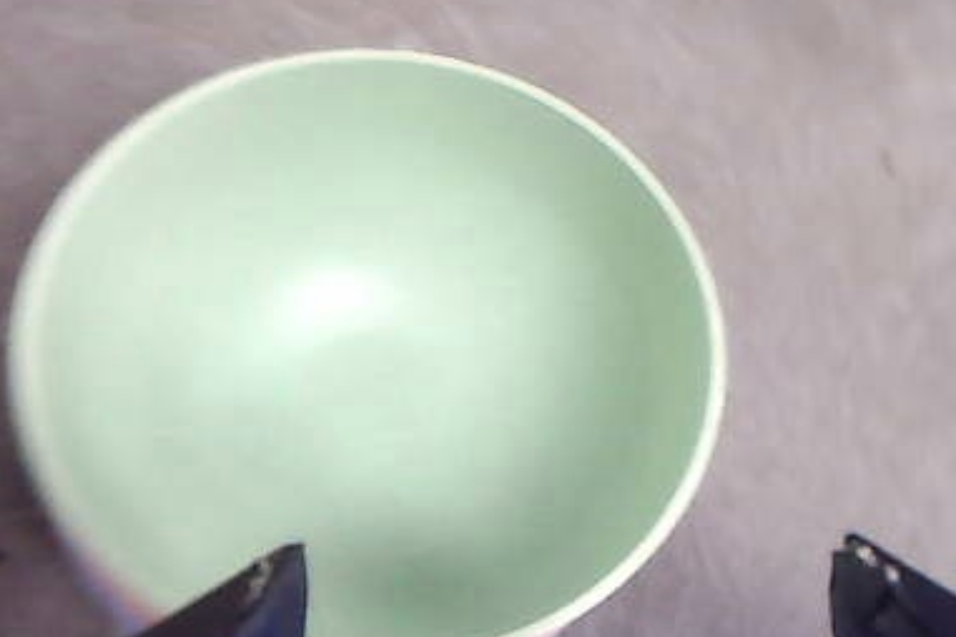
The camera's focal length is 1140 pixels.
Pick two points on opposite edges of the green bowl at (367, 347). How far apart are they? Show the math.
Actual span ≈ 15.2 cm
Opposite edges: (170, 99), (557, 633)
Span in the image = √((557 − 170)² + (633 − 99)²) = 659 px
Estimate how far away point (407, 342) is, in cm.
34.4
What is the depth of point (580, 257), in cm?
30.7
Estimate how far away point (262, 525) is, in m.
0.314
